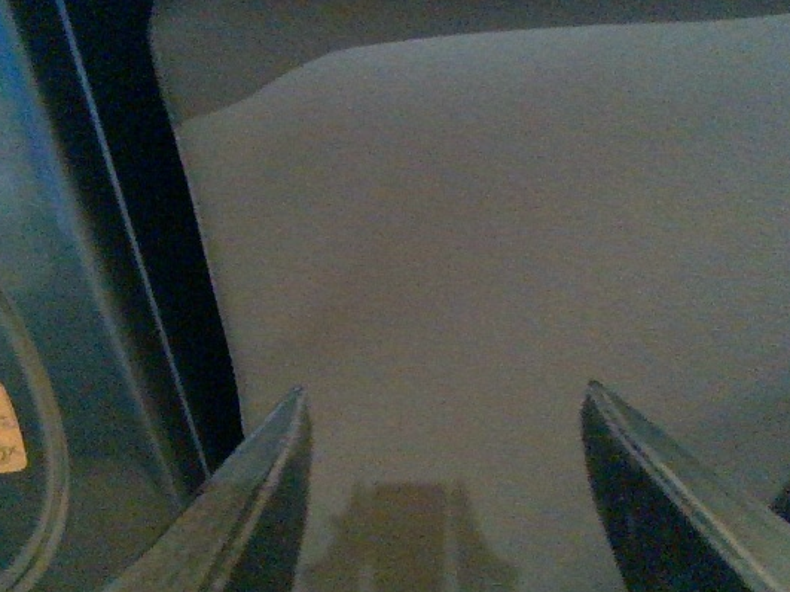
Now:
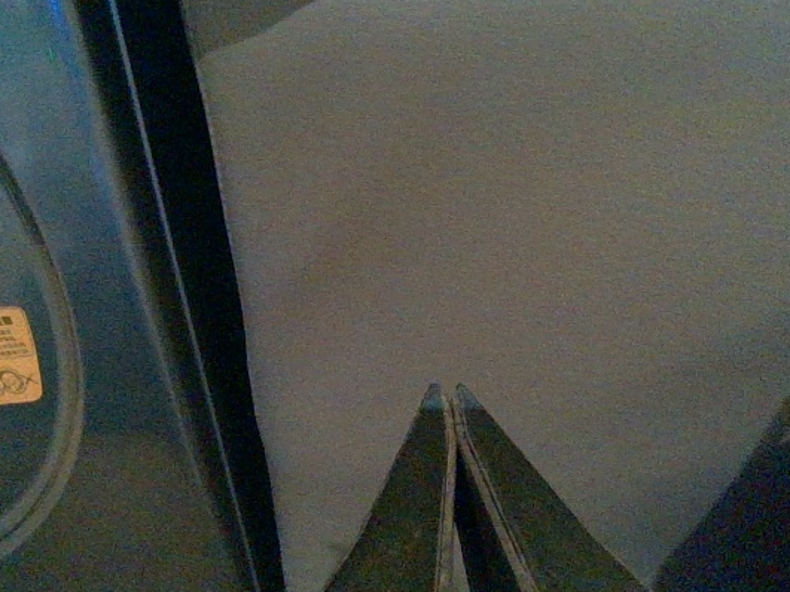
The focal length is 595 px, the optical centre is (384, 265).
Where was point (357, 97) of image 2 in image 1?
[350, 160]
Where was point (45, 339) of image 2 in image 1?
[28, 411]
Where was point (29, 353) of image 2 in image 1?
[10, 425]
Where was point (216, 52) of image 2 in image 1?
[195, 119]
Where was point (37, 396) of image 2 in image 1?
[23, 466]
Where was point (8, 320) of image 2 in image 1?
out of view
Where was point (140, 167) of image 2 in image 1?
[120, 237]
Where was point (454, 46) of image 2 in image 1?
[452, 107]
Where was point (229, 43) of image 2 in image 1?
[210, 109]
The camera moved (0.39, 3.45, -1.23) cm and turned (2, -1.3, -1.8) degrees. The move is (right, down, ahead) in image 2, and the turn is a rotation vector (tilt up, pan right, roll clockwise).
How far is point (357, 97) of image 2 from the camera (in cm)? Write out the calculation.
Match in image 1: (350, 160)
Lens distortion: small
With the camera's turn undone = (350, 160) rotated by (-2, 1.3, 1.8) degrees = (367, 181)
Shift in y = 181 - 97 = 84 px
Pixels from centre = 181 - 265 = -84 px
Depth = (focal length * move down - pixels from centre * move ahead) / shift = (595 * 3.45 - (-84) * (-1.23)) / 84 = (2052.75 - 103.32) / 84 = 1949.43 / 84 = 23.2 cm
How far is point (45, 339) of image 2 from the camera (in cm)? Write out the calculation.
Match in image 1: (28, 411)
Lens distortion: small
With the camera's turn undone = (28, 411) rotated by (-2, 1.3, 1.8) degrees = (38, 420)
Shift in y = 420 - 339 = 81 px
Pixels from centre = 420 - 265 = 155 px
Depth = (focal length * move down - pixels from centre * move ahead) / shift = (595 * 3.45 - 155 * (-1.23)) / 81 = (2052.75 - (-190.65)) / 81 = 2243.4 / 81 = 27.7 cm
